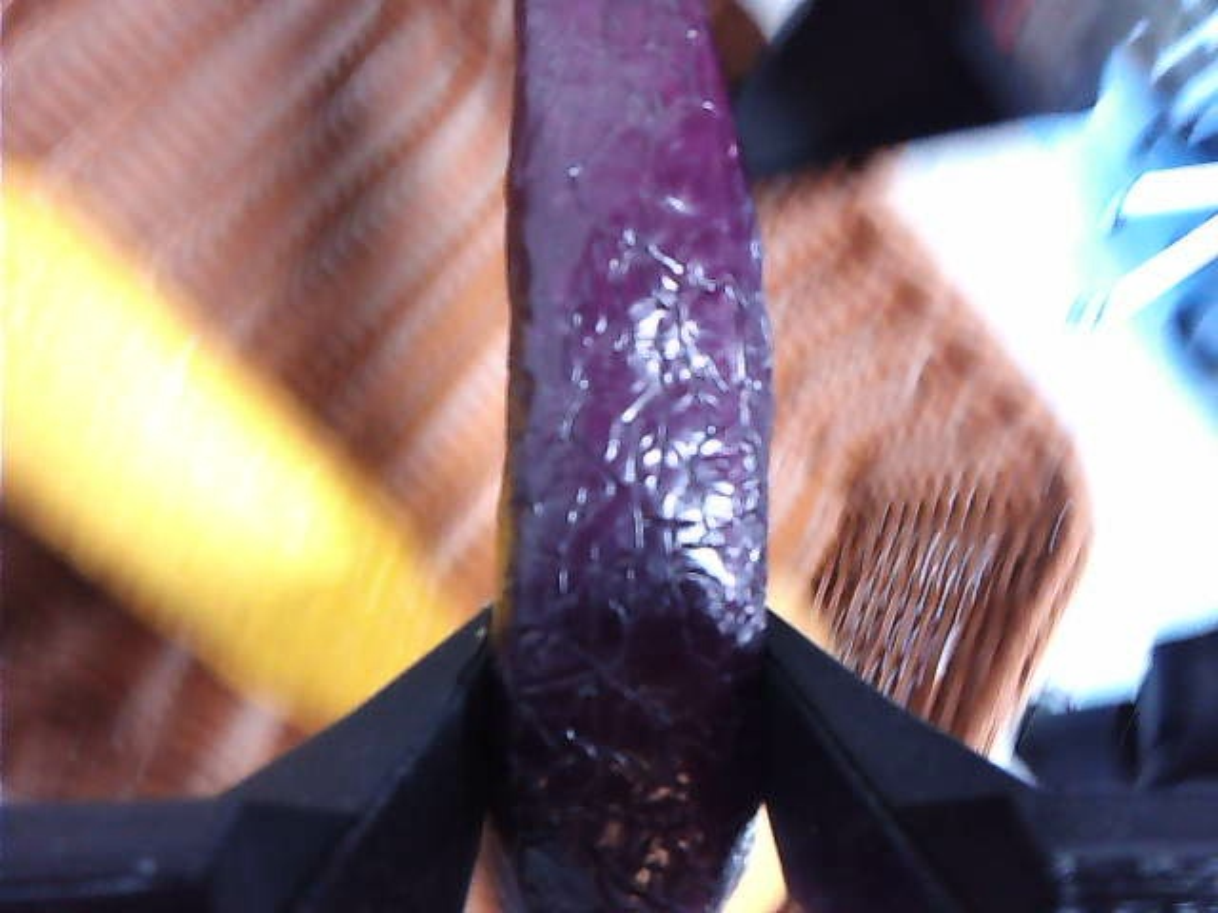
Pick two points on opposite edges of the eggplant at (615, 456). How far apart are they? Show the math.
True size ~ 3.0 cm
Opposite edges: (509, 453), (768, 461)
Apparent size = sqrt((768 - 509)**2 + (461 - 453)**2) = 259 px
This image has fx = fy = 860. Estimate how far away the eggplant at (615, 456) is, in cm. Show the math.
Depth = focal length * true size / apparent size = 860 * 3.0 / 259 = 10.0 cm
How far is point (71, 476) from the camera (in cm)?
16.6
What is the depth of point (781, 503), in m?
0.282
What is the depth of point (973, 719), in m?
0.234
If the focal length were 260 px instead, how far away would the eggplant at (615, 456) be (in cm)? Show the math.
Depth = focal length * true size / apparent size = 260 * 3.0 / 259 = 3.0 cm
